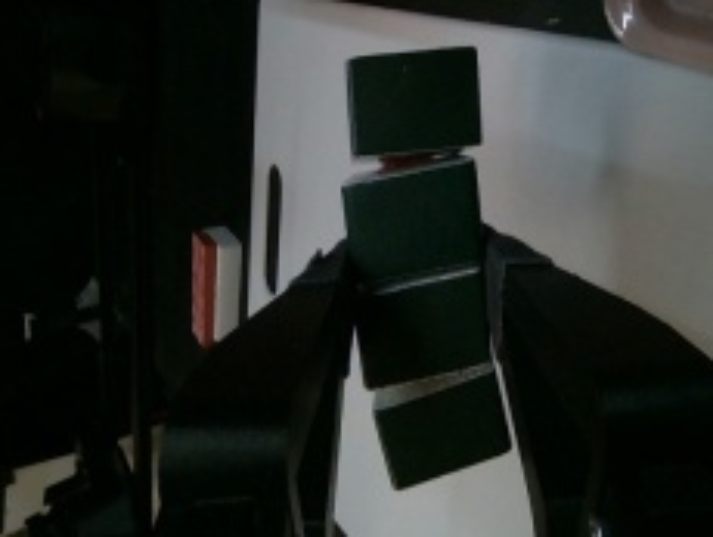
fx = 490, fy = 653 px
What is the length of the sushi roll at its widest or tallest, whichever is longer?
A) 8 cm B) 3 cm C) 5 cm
B)
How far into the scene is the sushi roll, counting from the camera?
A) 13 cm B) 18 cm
A)
